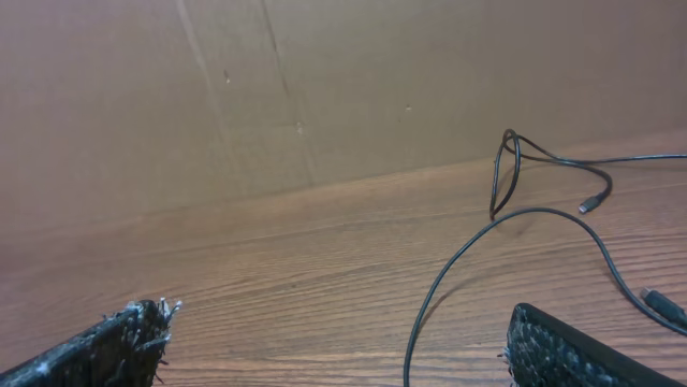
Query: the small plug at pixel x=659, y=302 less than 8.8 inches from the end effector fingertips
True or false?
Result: False.
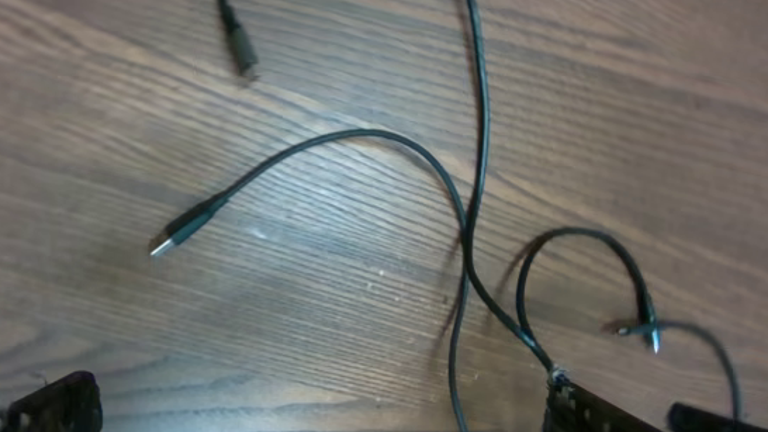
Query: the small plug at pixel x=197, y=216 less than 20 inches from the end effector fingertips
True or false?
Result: True.
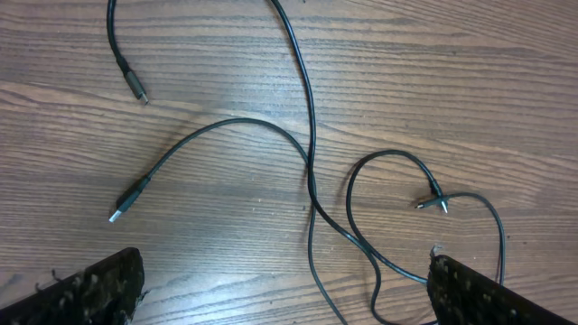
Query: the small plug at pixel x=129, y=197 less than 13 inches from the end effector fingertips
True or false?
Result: True.
